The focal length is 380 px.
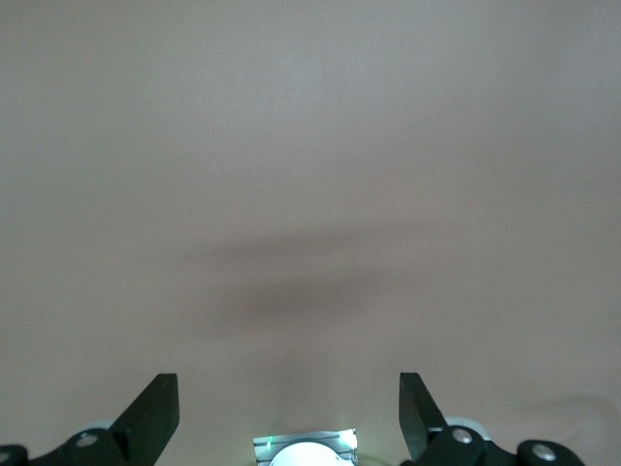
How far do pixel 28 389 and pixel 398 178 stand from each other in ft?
2.431

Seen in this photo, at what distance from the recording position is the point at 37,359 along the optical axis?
0.651 metres

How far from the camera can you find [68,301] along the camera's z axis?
628 millimetres

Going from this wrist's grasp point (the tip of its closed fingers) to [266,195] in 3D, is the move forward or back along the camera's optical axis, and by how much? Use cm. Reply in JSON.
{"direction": "forward", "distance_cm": 43.2}

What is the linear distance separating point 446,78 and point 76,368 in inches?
30.88

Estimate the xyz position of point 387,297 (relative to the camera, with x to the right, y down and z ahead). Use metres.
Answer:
(0.127, 0.103, 0.645)

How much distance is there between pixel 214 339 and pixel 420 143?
18.64 inches

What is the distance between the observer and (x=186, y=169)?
22.93 inches

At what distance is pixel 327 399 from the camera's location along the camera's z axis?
2.264ft

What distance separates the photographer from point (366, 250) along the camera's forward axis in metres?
0.624

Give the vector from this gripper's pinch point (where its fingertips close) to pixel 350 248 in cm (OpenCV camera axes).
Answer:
(7.2, -4.4, 45.8)

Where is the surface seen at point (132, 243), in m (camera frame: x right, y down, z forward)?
(-0.294, 0.010, 0.608)

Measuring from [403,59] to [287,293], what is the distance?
0.408m

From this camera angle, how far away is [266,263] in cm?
62.4

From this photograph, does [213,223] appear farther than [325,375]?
No

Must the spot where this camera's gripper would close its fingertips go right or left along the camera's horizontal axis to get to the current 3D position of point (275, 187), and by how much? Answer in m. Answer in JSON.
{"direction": "left", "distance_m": 0.050}

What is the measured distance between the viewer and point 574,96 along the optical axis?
0.576 metres

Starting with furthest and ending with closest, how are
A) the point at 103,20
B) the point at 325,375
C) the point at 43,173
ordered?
the point at 325,375, the point at 43,173, the point at 103,20

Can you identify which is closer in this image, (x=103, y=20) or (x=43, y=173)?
(x=103, y=20)

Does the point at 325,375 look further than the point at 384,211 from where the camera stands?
Yes

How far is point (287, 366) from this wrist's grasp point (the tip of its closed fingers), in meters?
0.535

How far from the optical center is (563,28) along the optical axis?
0.553 m

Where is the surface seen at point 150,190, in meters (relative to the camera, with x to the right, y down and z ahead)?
(-0.255, -0.073, 0.589)

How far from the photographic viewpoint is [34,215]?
591mm

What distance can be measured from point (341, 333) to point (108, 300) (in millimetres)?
400

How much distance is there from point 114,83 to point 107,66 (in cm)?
2.4

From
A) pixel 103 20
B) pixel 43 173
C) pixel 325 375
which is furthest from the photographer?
pixel 325 375
